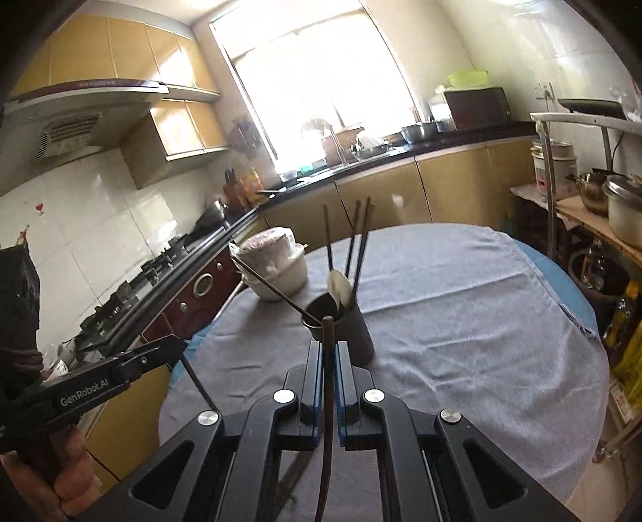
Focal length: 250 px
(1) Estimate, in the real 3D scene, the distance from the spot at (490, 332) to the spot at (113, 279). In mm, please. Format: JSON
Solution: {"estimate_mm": 1370}
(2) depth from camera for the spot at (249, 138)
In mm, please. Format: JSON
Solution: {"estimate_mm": 1540}
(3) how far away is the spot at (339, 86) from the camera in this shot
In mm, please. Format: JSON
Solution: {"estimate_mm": 1343}
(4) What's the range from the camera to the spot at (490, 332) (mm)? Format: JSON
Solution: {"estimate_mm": 293}
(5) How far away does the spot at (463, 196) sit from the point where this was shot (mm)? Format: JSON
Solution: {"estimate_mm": 1080}
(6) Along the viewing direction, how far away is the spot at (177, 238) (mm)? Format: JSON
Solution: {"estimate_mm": 1142}
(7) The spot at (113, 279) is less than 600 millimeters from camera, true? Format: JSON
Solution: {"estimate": false}
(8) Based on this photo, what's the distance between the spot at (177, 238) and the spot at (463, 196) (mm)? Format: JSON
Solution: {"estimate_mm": 1525}
